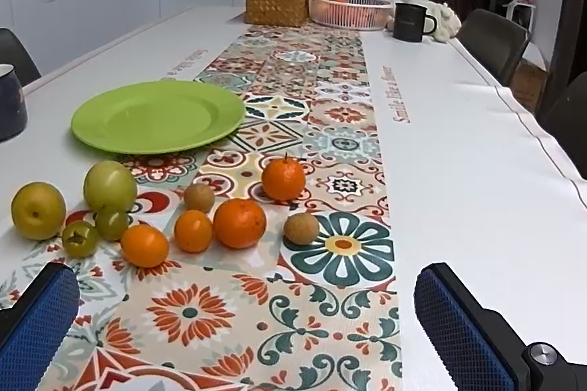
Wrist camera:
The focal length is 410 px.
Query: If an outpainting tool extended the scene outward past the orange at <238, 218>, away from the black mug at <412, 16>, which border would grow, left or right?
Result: Left.
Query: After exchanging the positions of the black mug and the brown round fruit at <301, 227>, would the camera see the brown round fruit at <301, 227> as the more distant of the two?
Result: Yes.
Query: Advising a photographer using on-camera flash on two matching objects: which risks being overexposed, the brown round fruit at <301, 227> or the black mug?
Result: The brown round fruit.
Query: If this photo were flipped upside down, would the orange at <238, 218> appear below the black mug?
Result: No.
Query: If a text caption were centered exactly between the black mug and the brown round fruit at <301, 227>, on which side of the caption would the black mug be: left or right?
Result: Right.
